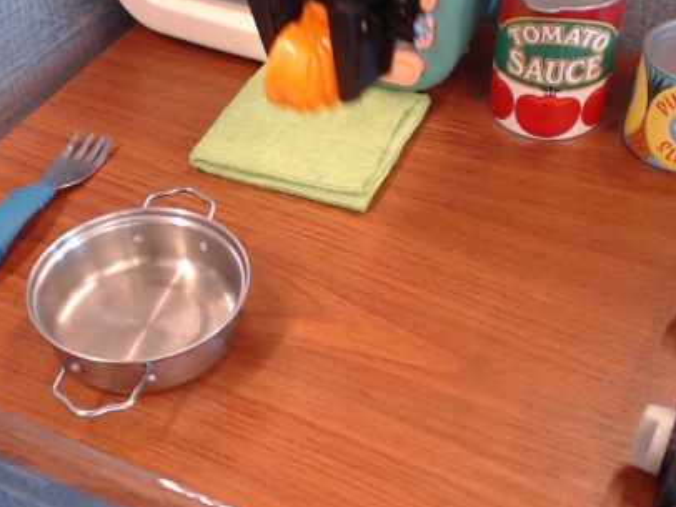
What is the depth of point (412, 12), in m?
0.369
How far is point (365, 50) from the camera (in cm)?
38.7
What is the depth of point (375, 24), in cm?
38.3
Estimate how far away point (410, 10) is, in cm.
36.8
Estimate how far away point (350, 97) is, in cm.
41.4
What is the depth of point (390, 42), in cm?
40.8
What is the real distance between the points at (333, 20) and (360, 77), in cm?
2.7
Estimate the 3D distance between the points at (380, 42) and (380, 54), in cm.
0.6
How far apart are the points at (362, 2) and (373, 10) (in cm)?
0.6
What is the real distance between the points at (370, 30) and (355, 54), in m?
0.011
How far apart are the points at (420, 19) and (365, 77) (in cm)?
3.9
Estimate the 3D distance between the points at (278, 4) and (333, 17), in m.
0.040
